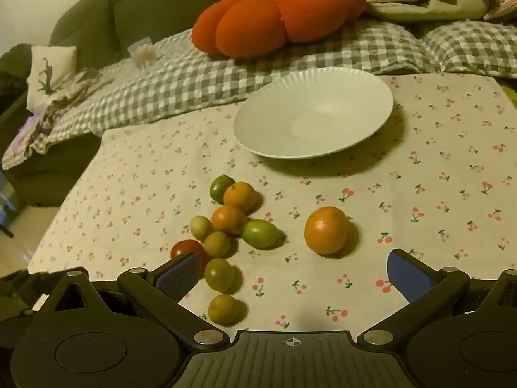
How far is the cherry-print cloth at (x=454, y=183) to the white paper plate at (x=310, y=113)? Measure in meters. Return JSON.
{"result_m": 0.226}

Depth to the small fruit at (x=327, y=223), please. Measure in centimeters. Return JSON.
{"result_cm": 24.0}

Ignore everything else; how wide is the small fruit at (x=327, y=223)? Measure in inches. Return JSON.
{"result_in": 1.5}

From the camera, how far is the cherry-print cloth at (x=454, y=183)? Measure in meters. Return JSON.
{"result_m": 0.272}

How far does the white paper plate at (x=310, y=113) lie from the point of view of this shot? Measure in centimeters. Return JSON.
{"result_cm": 41.3}

